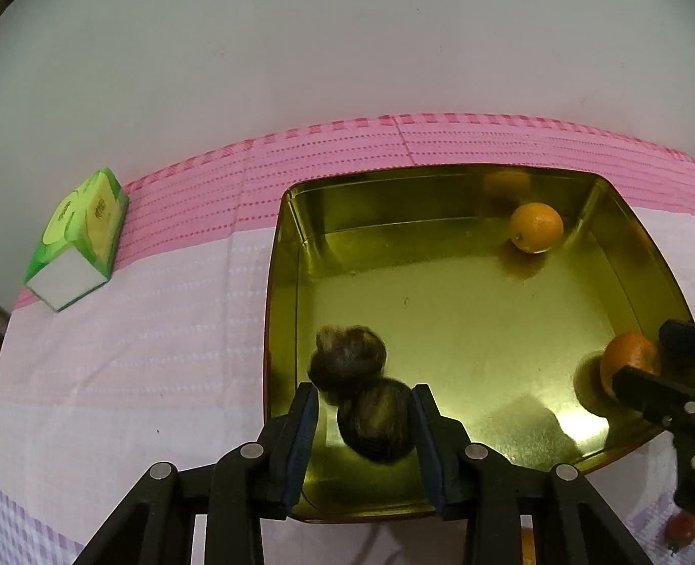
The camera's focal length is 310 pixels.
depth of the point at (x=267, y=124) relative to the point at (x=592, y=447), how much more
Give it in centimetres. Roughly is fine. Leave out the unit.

20

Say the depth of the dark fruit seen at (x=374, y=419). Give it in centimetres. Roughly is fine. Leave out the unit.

12

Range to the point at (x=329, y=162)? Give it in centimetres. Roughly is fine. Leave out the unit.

27

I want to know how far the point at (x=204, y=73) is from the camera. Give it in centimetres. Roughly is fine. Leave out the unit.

25

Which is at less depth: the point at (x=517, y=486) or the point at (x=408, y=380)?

point at (x=517, y=486)

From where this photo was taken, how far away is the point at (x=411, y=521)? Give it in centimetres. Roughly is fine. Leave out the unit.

11

